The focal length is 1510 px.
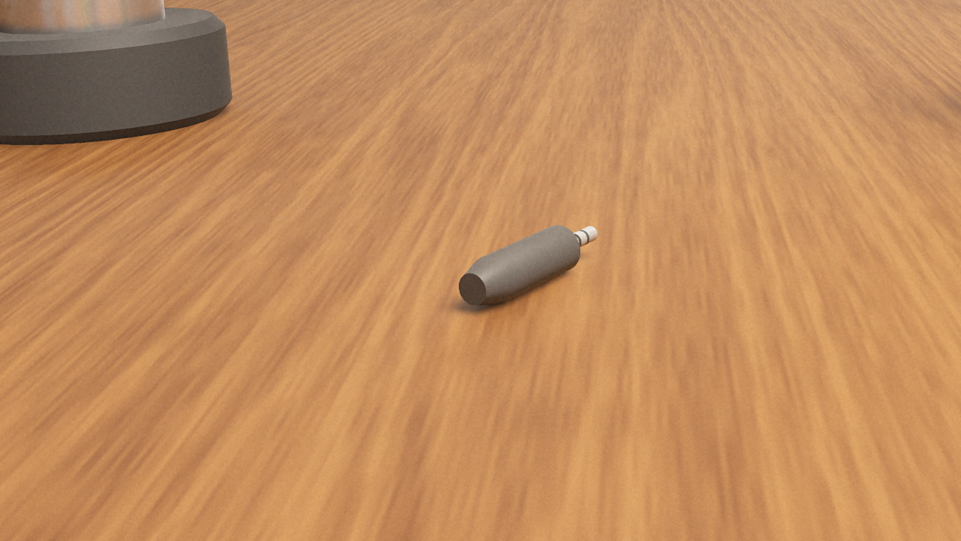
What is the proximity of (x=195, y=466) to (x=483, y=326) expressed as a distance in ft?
0.26

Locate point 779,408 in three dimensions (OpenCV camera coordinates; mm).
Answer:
(50, 23, 250)

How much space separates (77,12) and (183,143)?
0.06 metres

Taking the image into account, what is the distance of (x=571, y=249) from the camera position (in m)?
0.33

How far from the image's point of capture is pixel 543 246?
32.0cm

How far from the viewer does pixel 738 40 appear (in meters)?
0.67

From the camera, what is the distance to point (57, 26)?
1.694ft

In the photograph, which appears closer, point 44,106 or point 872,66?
point 44,106

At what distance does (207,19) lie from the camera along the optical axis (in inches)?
21.20

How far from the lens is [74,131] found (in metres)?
0.51

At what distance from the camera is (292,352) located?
11.42 inches

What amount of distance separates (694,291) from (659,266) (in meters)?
0.02

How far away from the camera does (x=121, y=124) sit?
0.51 m

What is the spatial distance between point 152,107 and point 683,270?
24.7 centimetres

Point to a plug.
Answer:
(523, 265)

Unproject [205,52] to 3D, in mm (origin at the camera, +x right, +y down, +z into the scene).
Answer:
(-96, -76, 529)

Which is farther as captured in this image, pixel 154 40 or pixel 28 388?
pixel 154 40
